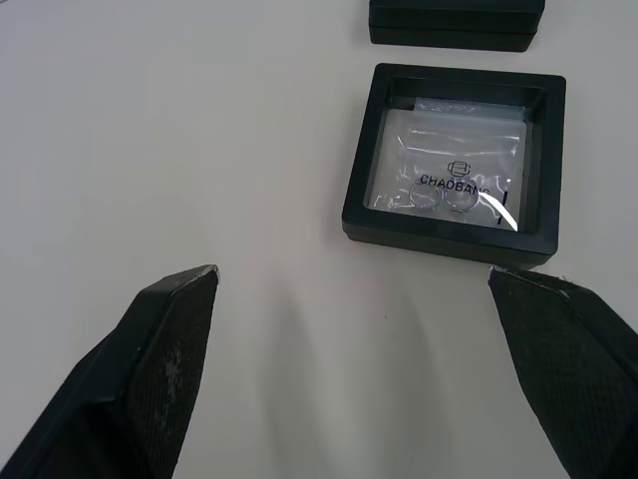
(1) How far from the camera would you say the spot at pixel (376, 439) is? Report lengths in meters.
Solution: Approximately 0.126 m.
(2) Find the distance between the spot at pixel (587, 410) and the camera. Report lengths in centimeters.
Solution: Approximately 6.4 cm.
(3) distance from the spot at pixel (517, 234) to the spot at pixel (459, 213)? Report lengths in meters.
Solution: Approximately 0.021 m.
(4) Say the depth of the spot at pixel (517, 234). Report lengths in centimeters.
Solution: Approximately 12.4 cm.
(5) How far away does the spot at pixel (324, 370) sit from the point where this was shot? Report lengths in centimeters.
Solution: Approximately 13.6 cm.
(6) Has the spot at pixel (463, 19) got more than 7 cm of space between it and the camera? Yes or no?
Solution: Yes.
